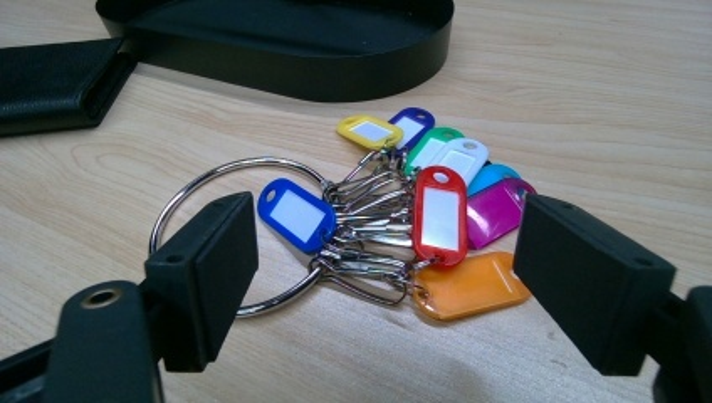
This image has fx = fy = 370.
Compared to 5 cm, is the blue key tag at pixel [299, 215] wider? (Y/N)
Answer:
N.
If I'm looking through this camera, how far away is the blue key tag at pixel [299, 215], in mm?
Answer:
152 mm.
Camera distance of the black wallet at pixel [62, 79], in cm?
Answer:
22.6 cm.
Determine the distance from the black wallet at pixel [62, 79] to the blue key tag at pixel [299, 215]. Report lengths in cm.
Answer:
19.5 cm.
